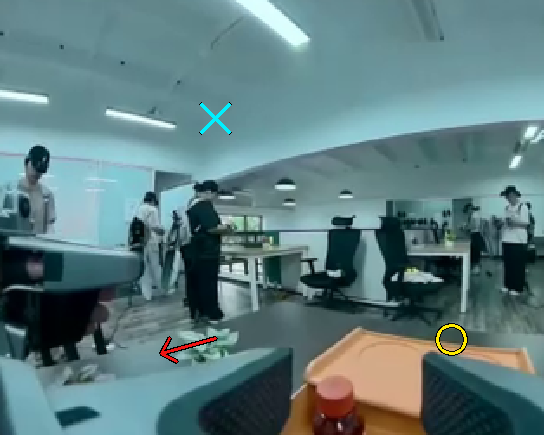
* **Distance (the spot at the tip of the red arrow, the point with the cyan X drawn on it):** 5.62 m
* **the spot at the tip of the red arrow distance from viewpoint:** 0.50 m
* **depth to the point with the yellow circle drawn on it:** 0.36 m
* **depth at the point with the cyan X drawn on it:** 5.44 m
